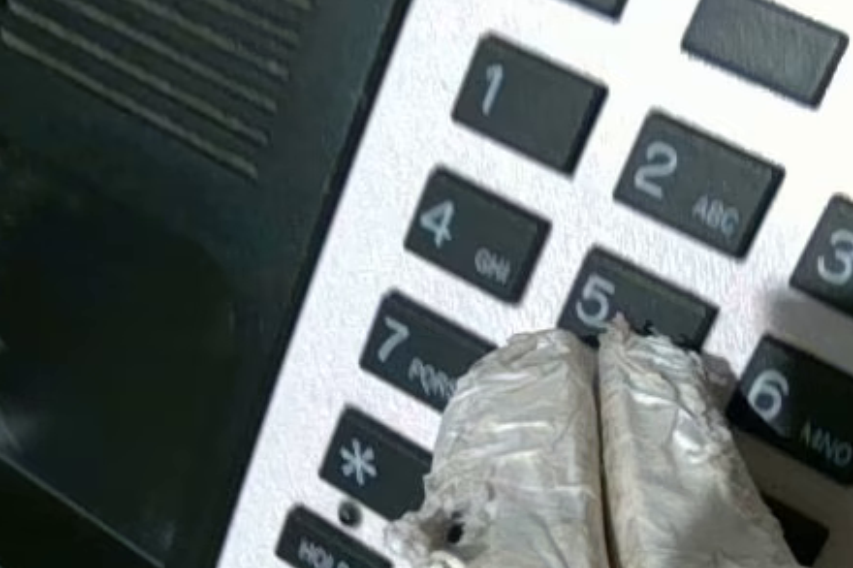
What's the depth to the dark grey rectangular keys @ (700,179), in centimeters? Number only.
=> 11.9
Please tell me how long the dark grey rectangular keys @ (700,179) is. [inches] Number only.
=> 0.6
